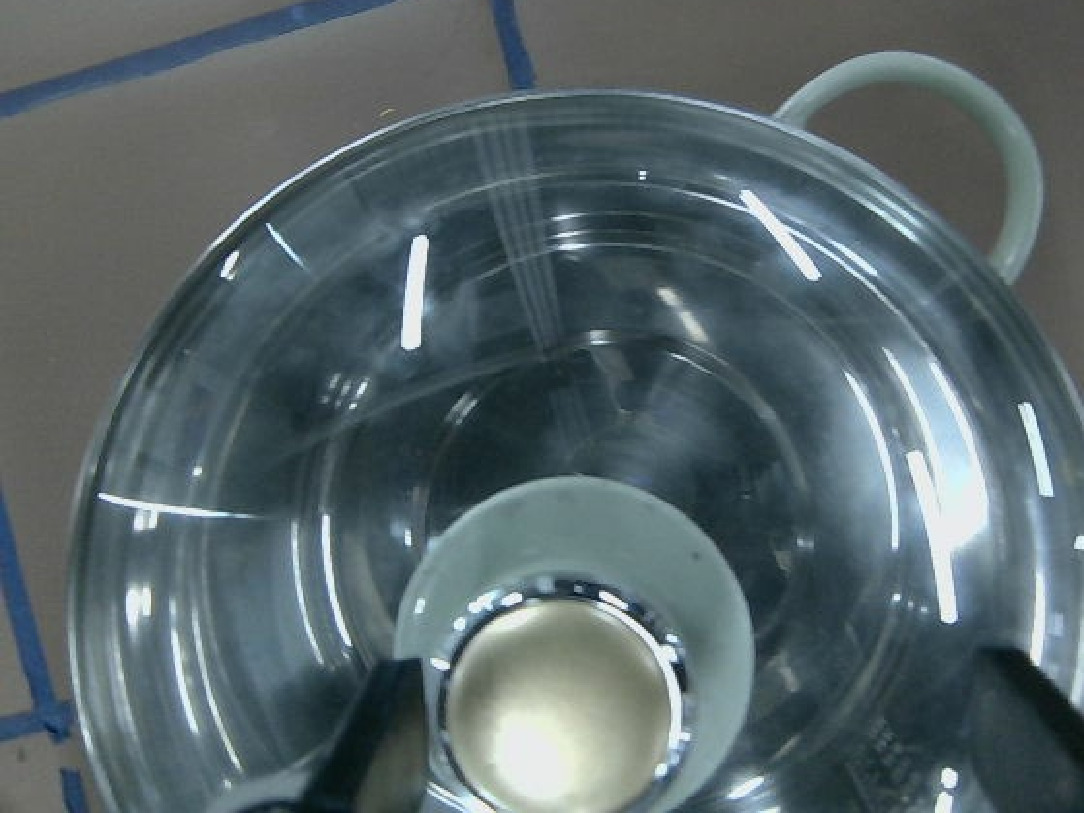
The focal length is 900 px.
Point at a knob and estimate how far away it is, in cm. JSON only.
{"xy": [563, 699], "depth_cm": 14.8}
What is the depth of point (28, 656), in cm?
34.7
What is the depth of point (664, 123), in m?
0.211
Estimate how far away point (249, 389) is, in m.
0.232
